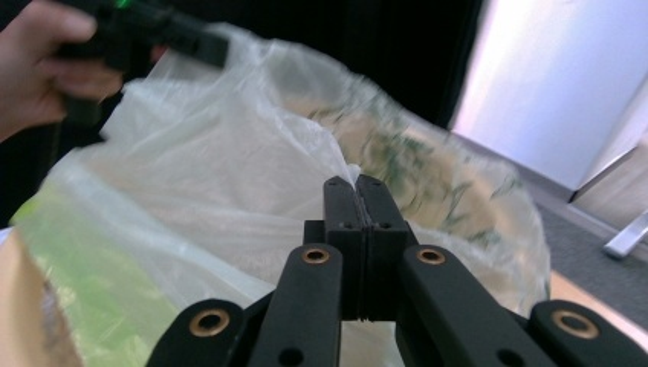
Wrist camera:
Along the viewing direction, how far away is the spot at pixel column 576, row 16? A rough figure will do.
5 feet
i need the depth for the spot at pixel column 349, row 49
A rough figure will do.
5 feet
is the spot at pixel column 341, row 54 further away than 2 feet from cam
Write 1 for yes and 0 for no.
1
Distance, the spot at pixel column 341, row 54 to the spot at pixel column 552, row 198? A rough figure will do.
4 feet
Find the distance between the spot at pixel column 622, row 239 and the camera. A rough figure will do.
5 feet
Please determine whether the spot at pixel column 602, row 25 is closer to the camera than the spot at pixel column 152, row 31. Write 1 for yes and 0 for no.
0
